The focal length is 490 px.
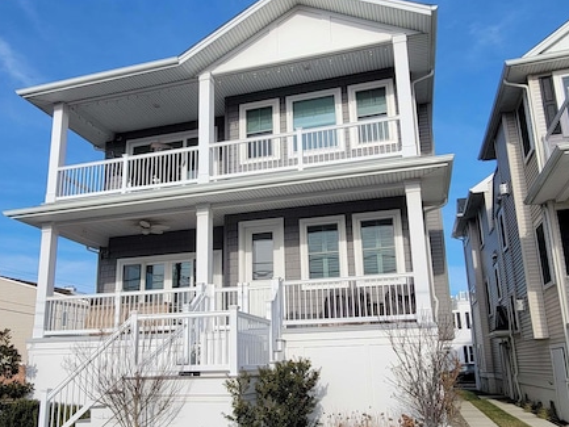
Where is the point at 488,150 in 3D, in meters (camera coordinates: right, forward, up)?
(7.22, 17.87, 2.22)

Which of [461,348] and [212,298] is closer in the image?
[212,298]

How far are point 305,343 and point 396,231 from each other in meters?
3.83

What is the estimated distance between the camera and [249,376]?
708 centimetres

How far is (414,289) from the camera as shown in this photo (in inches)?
383

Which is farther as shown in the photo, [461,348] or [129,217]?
[461,348]

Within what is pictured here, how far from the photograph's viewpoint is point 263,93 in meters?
13.6

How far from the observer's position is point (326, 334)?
918cm

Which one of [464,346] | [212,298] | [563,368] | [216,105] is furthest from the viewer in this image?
[464,346]

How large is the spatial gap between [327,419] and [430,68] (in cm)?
870

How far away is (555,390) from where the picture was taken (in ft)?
39.4

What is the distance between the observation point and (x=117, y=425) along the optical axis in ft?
23.5

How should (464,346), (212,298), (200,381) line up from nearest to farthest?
(200,381) < (212,298) < (464,346)

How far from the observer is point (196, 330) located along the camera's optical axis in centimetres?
798

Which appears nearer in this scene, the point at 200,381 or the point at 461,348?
the point at 200,381

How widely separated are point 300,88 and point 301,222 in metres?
3.70

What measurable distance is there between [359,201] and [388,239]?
1.15m

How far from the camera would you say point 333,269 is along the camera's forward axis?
1174 centimetres

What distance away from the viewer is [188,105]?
13899mm

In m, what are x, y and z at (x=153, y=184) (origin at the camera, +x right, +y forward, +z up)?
(-3.25, 12.10, 0.71)

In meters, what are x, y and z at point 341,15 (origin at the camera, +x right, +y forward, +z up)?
(1.36, 12.33, 4.82)

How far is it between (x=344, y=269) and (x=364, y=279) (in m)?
1.86

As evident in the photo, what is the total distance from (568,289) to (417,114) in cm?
552
